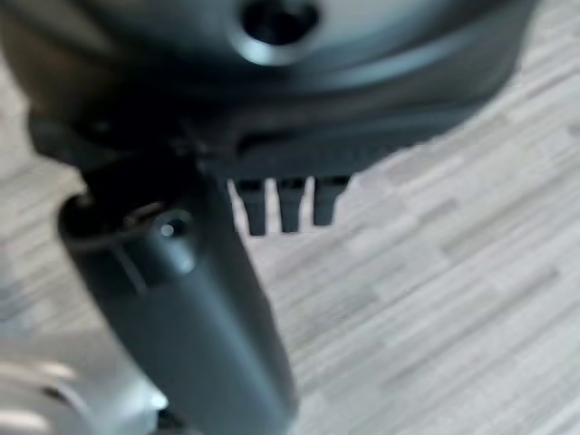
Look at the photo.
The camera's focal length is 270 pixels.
Give me the depth of the spot at pixel x=433, y=38. Answer in cm. Reply in plain English.
Roughly 4.3 cm.

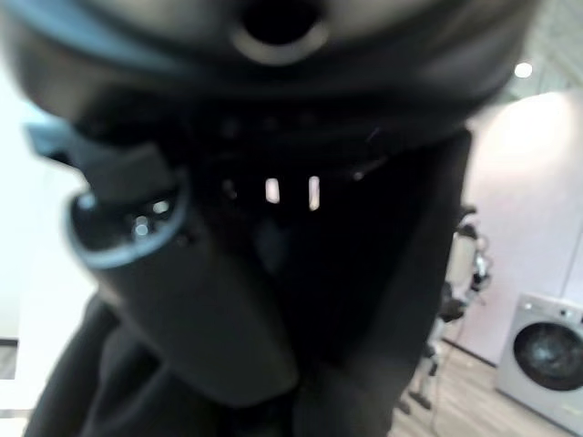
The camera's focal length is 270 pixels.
Give me the depth of the spot at pixel x=313, y=177. Answer in cm. Reply in plain English.
Roughly 7.6 cm.

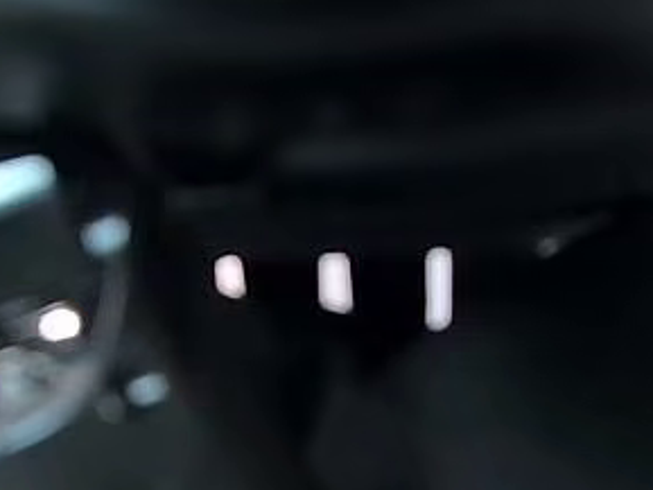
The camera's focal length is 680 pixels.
Give me the depth of the spot at pixel x=559, y=477. Answer in cm. Reply in plain English.
Roughly 6.6 cm.

